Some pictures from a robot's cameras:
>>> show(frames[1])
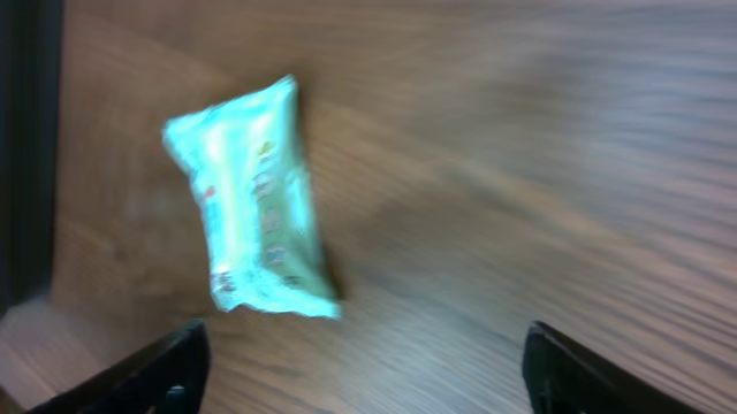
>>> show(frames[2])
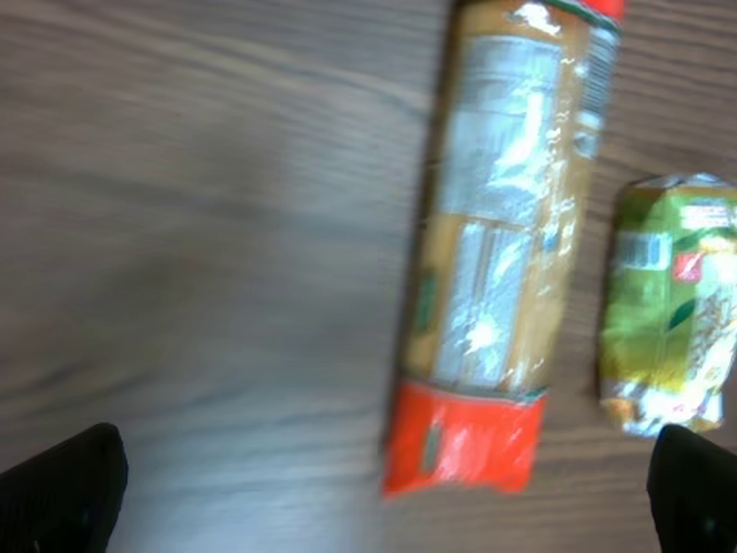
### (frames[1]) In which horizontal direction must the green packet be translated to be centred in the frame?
right

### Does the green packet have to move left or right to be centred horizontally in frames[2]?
left

